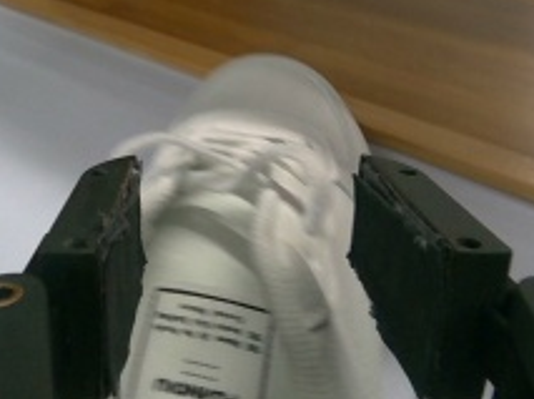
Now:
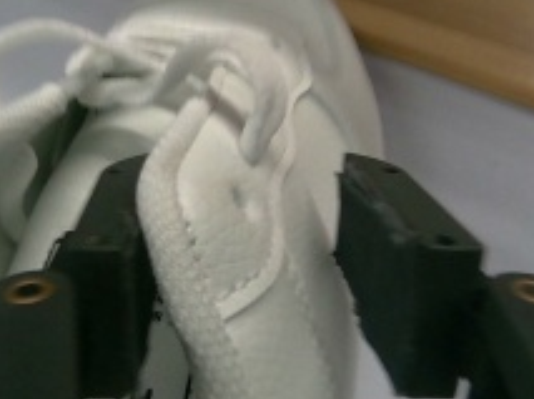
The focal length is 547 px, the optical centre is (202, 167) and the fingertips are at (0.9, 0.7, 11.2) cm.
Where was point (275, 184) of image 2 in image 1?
[326, 248]
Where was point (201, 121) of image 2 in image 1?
[276, 206]
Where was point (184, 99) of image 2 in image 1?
[255, 188]
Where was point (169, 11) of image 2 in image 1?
[224, 116]
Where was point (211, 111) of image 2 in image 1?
[279, 198]
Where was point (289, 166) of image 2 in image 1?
[333, 237]
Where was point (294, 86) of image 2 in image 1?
[327, 177]
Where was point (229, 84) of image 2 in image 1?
[285, 178]
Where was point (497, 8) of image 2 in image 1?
[475, 109]
